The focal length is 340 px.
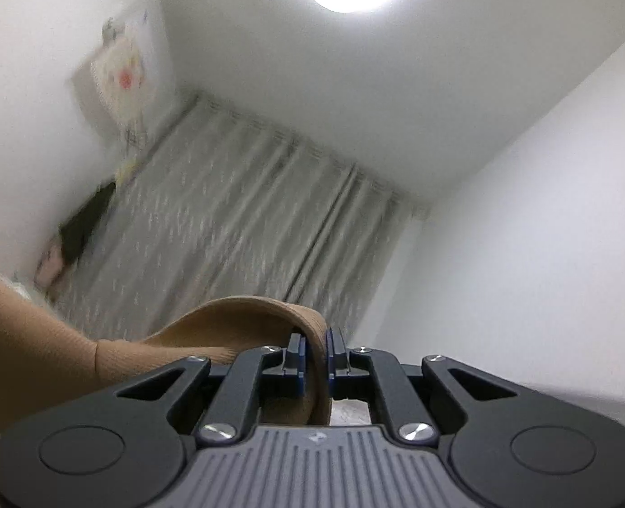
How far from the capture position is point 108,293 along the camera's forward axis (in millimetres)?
2453

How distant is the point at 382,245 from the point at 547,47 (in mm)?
2013

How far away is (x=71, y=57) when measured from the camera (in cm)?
151.5

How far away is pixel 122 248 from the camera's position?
8.546 ft

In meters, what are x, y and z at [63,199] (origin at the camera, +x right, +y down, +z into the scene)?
(-2.051, -0.453, 2.213)

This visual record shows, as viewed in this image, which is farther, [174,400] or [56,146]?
[56,146]

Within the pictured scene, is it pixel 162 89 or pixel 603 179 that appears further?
pixel 162 89

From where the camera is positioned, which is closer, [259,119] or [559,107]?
[559,107]

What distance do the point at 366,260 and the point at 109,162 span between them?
2.430 metres

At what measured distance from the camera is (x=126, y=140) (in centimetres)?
262.0

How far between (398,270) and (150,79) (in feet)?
8.820

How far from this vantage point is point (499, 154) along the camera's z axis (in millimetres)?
1807

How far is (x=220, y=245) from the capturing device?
2679 mm

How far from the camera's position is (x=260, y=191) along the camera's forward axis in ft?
9.436

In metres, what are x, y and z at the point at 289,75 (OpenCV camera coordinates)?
(-0.175, -1.283, 2.193)

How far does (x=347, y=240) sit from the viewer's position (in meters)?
2.774

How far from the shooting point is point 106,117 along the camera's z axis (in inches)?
87.00

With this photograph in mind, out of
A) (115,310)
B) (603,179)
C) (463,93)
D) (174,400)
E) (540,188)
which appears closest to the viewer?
(174,400)

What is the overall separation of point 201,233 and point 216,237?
0.142m

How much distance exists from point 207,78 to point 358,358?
3114 millimetres

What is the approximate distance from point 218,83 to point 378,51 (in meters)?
1.545

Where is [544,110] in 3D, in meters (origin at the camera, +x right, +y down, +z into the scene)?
(1.245, -0.778, 1.386)

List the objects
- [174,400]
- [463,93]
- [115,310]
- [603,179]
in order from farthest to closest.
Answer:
[115,310] > [463,93] > [603,179] > [174,400]
